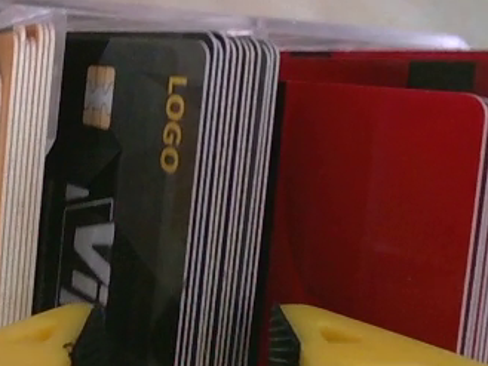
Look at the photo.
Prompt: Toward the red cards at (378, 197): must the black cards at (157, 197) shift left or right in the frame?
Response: Right.

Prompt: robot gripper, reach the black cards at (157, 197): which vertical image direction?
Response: Up.

